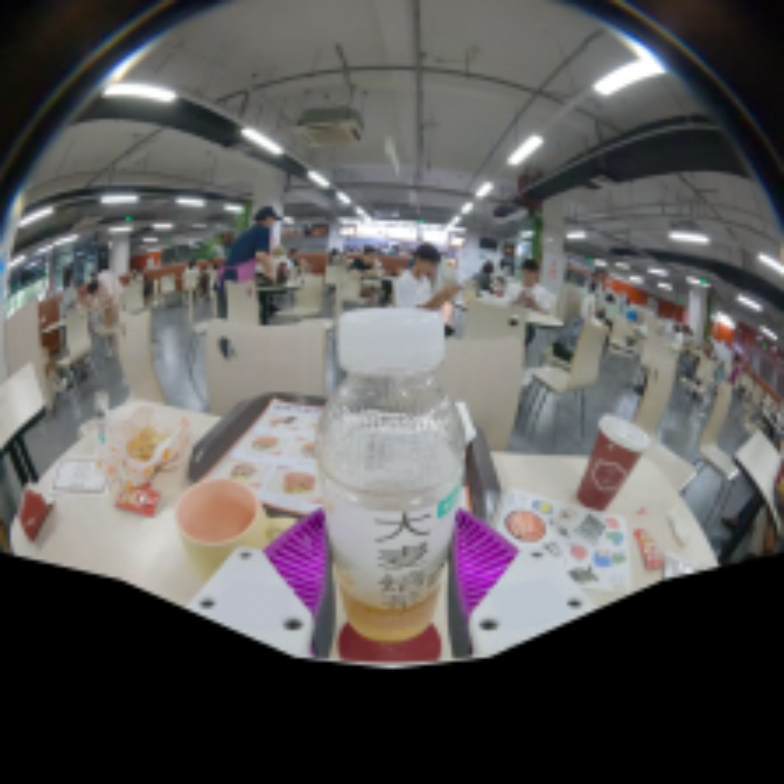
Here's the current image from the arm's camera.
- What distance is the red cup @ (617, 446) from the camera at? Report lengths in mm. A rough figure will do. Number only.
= 313
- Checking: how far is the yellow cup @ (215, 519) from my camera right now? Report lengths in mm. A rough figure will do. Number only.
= 241
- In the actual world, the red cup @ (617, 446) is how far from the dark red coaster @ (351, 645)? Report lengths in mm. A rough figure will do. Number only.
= 380
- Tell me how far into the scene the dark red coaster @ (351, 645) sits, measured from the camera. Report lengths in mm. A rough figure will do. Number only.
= 192
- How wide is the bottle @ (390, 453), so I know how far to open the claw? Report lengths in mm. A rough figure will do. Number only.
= 45
